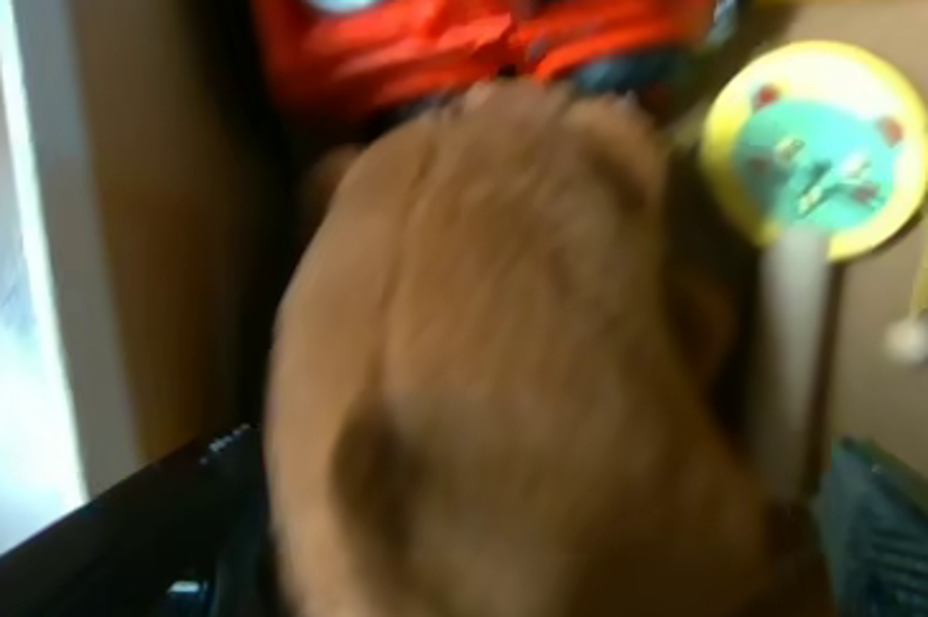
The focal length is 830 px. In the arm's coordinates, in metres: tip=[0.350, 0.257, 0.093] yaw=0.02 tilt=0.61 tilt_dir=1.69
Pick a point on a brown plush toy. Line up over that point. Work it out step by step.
Brown plush toy: at (498, 378)
Spot straight below the gripper: (543, 478)
Offset right in the picture ≈ -0.006 m
Offset up in the picture ≈ 0.012 m
Picture right, in the arm's axes = (cos(yaw), sin(yaw)) = (cos(0.02), sin(0.02)) = (1.000, 0.020)
Picture up, in the arm's axes = (-sin(yaw), cos(yaw)) = (-0.020, 1.000)
Move = offset right · picture right + offset up · picture up = -0.006 · (1.000, 0.020) + 0.012 · (-0.020, 1.000) = (-0.006, 0.012) m
New position = tip + move = (0.350, 0.257) + (-0.006, 0.012) = (0.344, 0.269) m
Distance to move = √((-0.006)² + 0.012²) = 0.013 m
Lined up to begin with (within 0.02 m)? 0.013 < 0.02, so yes
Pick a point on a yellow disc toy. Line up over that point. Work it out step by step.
Yellow disc toy: at (824, 151)
Spot straight below the gripper: (543, 478)
Offset right in the picture ≈ 0.058 m
Offset up in the picture ≈ 0.061 m
Picture right, in the arm's axes = (cos(yaw), sin(yaw)) = (cos(0.02), sin(0.02)) = (1.000, 0.020)
Picture up, in the arm's axes = (-sin(yaw), cos(yaw)) = (-0.020, 1.000)
Move = offset right · picture right + offset up · picture up = 0.058 · (1.000, 0.020) + 0.061 · (-0.020, 1.000) = (0.057, 0.062) m
New position = tip + move = (0.350, 0.257) + (0.057, 0.062) = (0.407, 0.319) m
Distance to move = √(0.057² + 0.062²) = 0.084 m
Lined up to begin with (within 0.02 m)? 0.084 ≥ 0.02, so no
